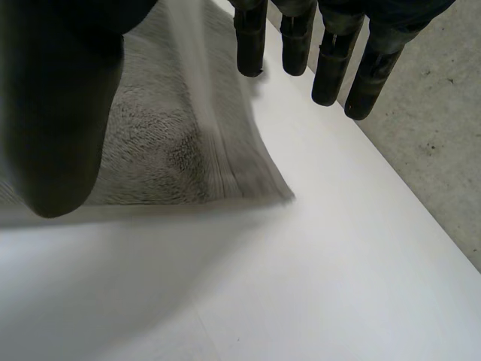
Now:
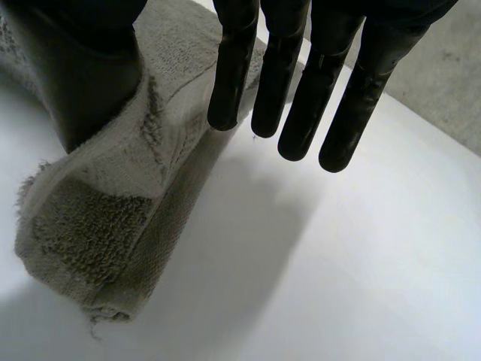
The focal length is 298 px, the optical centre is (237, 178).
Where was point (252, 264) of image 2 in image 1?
out of view
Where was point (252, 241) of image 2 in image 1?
out of view
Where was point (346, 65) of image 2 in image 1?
[416, 197]
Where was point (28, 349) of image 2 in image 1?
out of view
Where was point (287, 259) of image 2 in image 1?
out of view
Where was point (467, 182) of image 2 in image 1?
out of view
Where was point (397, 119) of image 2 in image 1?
[461, 283]
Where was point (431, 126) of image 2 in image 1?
out of view
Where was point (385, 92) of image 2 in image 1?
[452, 240]
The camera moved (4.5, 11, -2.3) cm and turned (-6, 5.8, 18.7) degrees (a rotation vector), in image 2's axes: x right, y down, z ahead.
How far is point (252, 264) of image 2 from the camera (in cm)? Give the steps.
Match in image 1: out of view, so can't triangulate
Estimated depth: about 29.4 cm
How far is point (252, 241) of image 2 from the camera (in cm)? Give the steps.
Match in image 1: out of view, so can't triangulate
Estimated depth: about 30.8 cm
